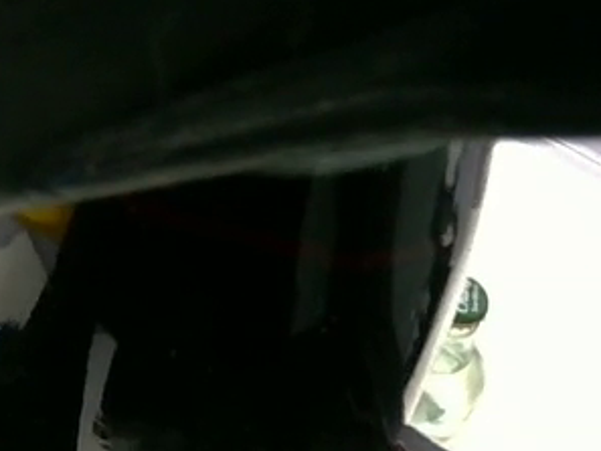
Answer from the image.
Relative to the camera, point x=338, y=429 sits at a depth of 9.7 centimeters.
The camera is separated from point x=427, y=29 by 4.0 centimeters.
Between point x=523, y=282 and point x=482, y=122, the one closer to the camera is point x=482, y=122.
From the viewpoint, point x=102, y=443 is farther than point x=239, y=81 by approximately 5.0 centimeters.
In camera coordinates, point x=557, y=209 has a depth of 65.3 centimeters.
